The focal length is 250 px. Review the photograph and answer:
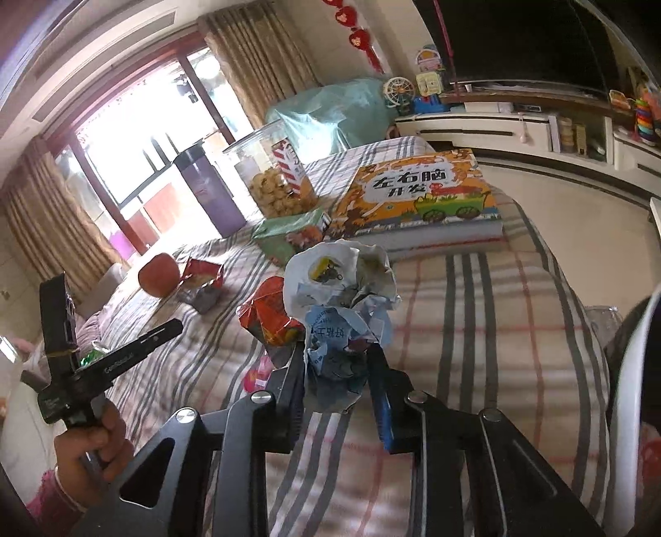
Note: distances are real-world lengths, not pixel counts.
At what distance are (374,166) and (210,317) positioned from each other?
0.940 ft

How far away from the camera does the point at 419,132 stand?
4.977 ft

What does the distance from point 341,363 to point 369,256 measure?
48mm

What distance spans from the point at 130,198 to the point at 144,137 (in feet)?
2.79

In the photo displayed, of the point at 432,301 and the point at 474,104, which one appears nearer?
the point at 432,301

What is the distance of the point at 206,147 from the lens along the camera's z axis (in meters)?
2.80

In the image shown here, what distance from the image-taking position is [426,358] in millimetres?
132

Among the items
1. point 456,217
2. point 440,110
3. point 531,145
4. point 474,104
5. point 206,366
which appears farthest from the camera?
point 440,110

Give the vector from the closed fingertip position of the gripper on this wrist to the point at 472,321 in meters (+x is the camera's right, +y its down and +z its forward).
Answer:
(0.080, -0.014, 0.005)

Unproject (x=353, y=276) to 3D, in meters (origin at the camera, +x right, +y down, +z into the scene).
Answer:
(0.007, -0.003, 0.103)

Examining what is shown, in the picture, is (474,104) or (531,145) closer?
(531,145)

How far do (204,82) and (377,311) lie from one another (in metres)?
3.18

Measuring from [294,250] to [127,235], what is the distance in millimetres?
2344

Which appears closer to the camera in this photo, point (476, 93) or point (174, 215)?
point (476, 93)

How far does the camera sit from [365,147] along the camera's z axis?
1.646 feet

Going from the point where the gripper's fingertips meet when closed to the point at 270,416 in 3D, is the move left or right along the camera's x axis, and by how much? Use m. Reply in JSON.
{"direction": "left", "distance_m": 0.021}

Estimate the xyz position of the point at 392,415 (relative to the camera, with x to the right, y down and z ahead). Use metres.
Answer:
(0.017, 0.040, 0.069)

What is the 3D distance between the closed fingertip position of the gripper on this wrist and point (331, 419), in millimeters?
42

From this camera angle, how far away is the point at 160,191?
8.604ft

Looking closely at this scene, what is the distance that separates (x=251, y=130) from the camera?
2023mm

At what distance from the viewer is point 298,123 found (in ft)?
5.72

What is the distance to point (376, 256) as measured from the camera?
0.11 meters

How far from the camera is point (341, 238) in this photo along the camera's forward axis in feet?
0.73

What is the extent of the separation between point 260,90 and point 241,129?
45.8 centimetres

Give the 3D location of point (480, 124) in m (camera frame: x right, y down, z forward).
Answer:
(0.863, -0.945, 1.113)

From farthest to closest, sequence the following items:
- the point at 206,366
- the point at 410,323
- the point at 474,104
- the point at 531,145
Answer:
the point at 474,104, the point at 531,145, the point at 206,366, the point at 410,323

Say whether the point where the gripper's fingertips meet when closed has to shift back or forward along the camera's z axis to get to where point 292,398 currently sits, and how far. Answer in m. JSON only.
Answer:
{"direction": "back", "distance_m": 0.052}
